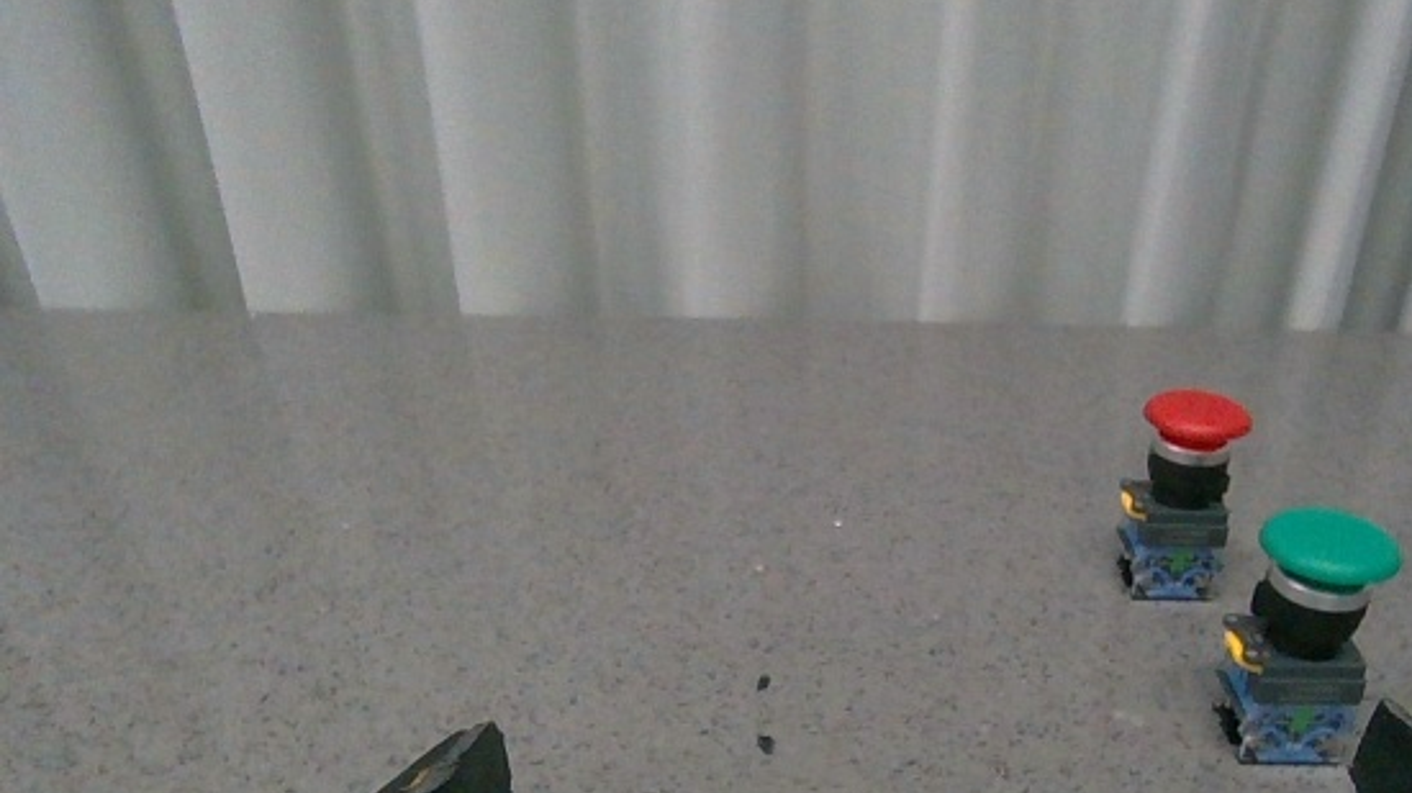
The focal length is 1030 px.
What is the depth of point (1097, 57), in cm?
63.1
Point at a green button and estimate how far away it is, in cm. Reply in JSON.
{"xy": [1338, 550], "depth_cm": 28.9}
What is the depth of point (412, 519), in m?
0.452
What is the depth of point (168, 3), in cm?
62.2
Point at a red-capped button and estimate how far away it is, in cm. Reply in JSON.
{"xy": [1189, 417], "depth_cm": 36.7}
